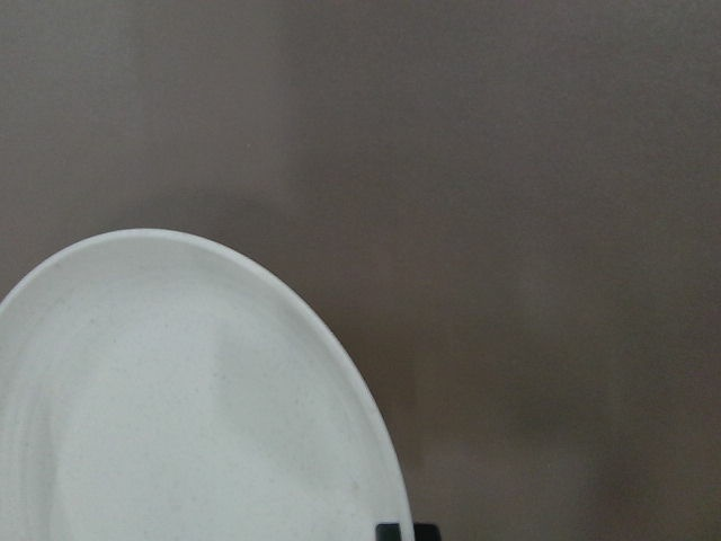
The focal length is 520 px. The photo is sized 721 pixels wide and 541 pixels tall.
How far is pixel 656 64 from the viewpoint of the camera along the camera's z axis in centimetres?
16.3

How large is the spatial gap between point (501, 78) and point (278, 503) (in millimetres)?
167

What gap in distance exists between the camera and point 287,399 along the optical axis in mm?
182

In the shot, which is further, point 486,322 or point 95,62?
point 95,62

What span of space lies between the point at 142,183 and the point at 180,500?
0.453 ft

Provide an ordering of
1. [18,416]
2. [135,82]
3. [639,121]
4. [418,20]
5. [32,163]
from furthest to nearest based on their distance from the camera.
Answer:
[32,163] → [135,82] → [18,416] → [418,20] → [639,121]

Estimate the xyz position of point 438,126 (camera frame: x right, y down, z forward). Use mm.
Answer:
(28, -51, 189)

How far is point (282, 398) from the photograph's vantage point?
18.2 centimetres

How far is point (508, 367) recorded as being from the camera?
18.3 cm

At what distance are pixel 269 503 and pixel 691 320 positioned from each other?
0.152 m

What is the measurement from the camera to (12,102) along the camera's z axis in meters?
0.269

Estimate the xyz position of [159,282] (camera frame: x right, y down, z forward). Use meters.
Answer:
(-0.074, 0.005, 0.191)

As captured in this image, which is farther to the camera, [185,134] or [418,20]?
[185,134]

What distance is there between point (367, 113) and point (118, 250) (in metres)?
0.104

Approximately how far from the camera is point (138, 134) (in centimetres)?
23.9

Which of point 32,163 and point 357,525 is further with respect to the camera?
point 32,163

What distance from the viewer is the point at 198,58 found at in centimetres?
22.5

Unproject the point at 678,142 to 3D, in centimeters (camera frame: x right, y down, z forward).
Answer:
(9.8, -3.9, 16.2)

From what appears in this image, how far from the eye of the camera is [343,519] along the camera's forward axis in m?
0.173

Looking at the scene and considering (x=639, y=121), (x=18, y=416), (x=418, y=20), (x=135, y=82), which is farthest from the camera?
(x=135, y=82)

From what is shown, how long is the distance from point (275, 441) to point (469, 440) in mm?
70

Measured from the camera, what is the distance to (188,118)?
0.750 ft

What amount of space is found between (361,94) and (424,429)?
12.9cm
